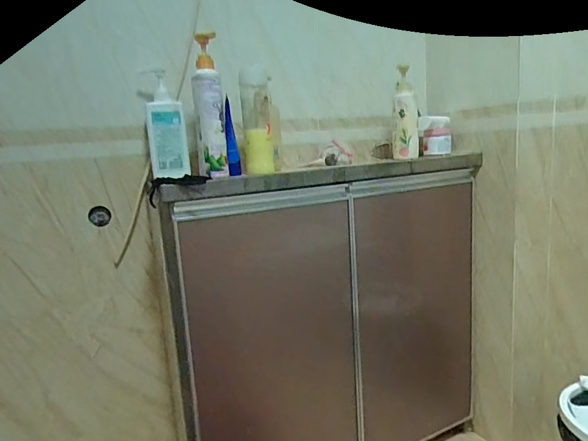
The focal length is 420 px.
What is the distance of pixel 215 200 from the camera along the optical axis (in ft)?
2.54

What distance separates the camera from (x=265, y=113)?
0.83 m

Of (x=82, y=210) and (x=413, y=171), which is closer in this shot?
(x=82, y=210)

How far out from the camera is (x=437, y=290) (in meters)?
1.21

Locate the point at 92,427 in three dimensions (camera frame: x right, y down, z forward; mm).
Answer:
(-457, 469, 950)

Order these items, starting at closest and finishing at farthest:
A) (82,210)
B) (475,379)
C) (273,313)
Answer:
(82,210), (273,313), (475,379)

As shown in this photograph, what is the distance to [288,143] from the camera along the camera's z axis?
1.01 m

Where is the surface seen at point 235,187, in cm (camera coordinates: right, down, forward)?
(-10.9, -6.1, 78.4)

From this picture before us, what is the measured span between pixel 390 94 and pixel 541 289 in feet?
2.06

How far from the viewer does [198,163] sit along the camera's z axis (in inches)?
32.05

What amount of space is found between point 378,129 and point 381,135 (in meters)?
0.02

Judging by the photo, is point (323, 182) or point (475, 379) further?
point (475, 379)

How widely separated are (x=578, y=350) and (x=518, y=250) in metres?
0.30

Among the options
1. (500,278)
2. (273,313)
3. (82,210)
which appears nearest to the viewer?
(82,210)

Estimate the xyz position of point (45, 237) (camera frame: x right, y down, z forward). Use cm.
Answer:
(-48.4, 3.3, 81.8)

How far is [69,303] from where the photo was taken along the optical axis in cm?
84.2

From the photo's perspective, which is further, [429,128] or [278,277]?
[429,128]

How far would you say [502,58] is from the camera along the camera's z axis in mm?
965

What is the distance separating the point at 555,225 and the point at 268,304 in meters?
0.72

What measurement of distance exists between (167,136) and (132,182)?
0.13m

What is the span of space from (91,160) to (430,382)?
1053mm

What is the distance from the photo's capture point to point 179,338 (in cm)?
79.9

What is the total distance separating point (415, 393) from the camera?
1.21 m
